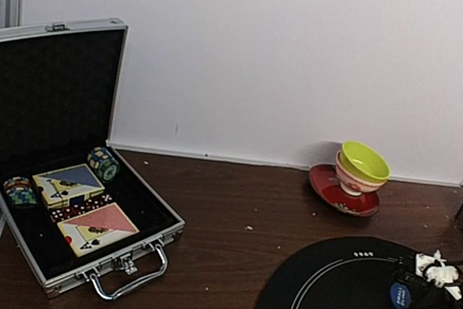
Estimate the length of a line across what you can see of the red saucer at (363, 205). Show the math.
True size ~ 15.2 cm
Edge pixels: (310, 171), (375, 213)
Apparent size = sqrt((375 - 310)**2 + (213 - 171)**2) = 77 px
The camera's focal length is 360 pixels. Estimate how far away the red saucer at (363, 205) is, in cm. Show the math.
Depth = focal length * true size / apparent size = 360 * 15.2 / 77 = 71.1 cm
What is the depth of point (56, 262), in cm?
37.0
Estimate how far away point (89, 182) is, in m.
0.497
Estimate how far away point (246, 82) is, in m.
0.634
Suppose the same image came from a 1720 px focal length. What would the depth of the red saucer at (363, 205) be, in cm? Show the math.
Depth = focal length * true size / apparent size = 1720 * 15.2 / 77 = 339.5 cm
